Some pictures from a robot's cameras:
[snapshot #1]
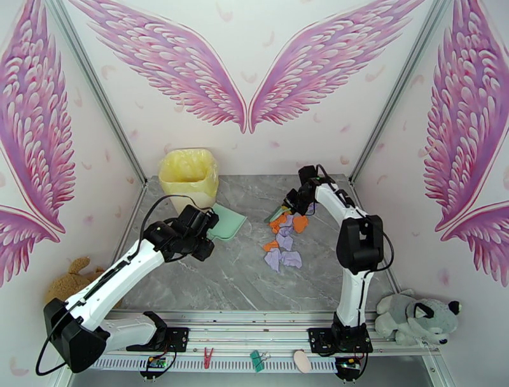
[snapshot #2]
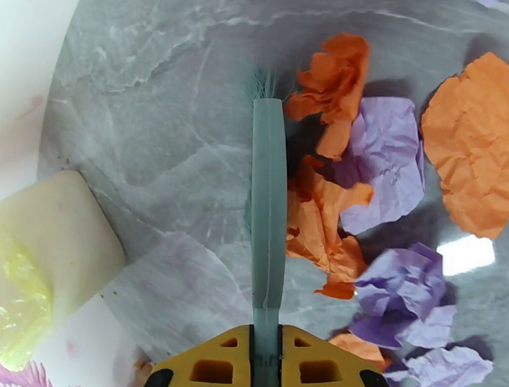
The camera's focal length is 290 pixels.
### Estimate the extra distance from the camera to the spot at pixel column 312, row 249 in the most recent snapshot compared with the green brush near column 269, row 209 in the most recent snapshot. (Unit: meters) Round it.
about 0.08 m

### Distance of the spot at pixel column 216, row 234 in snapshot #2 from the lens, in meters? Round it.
about 0.25 m

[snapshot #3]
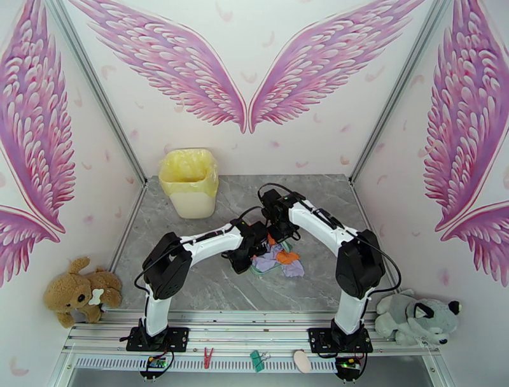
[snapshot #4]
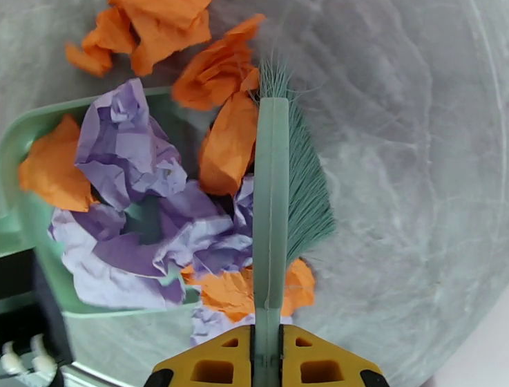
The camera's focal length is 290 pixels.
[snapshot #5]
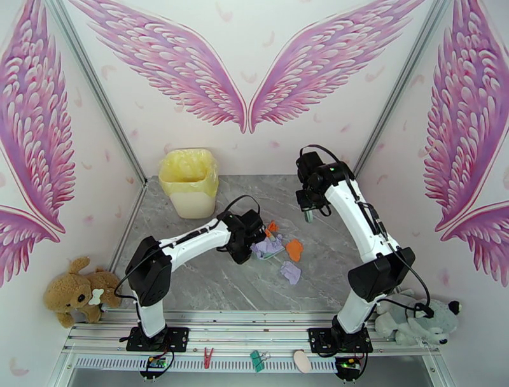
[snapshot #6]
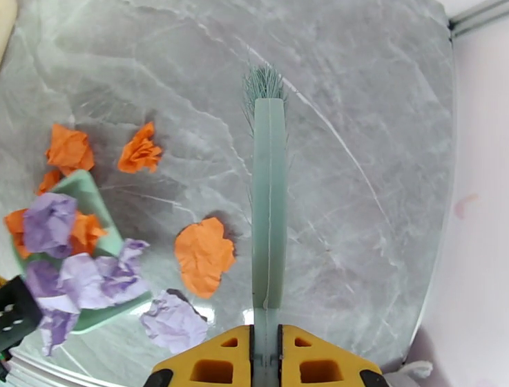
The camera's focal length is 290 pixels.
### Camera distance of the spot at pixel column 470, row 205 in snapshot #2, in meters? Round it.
about 0.12 m

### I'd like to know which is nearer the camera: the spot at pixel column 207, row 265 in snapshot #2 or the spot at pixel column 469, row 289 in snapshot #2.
the spot at pixel column 469, row 289 in snapshot #2

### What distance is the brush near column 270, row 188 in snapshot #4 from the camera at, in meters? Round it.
about 0.08 m

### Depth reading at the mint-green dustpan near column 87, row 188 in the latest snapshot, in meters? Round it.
about 0.24 m

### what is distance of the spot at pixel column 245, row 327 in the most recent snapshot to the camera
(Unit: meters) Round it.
about 0.08 m

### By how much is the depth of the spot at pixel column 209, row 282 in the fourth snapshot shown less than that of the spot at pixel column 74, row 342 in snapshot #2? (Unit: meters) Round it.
0.40 m

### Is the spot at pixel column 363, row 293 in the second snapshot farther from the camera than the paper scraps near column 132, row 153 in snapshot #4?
yes

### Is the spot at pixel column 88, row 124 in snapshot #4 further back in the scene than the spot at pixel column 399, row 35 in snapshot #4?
no

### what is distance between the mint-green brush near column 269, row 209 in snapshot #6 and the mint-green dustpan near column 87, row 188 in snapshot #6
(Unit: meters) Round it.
about 0.23 m

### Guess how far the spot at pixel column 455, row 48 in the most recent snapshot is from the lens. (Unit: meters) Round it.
about 0.41 m

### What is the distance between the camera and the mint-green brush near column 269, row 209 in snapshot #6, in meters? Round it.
about 0.08 m

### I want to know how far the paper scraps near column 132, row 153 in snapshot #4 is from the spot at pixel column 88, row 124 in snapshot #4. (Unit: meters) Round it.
about 0.03 m

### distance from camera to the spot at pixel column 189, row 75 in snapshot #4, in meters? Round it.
about 0.14 m

